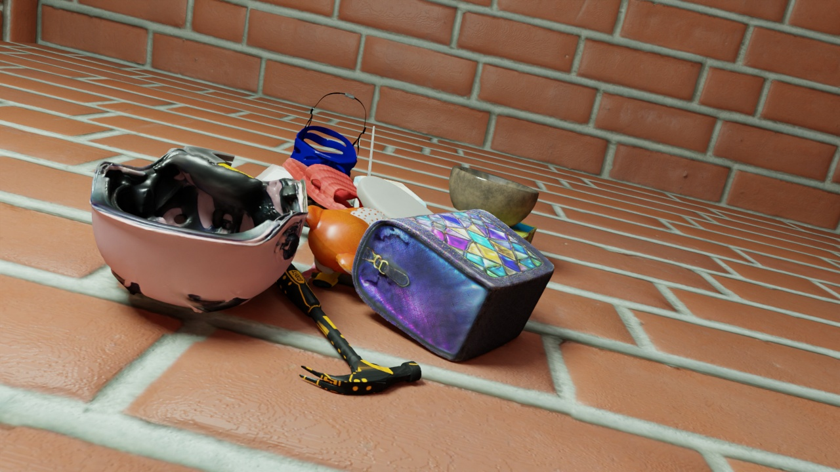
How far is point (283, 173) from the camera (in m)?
1.133
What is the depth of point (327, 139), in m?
1.304
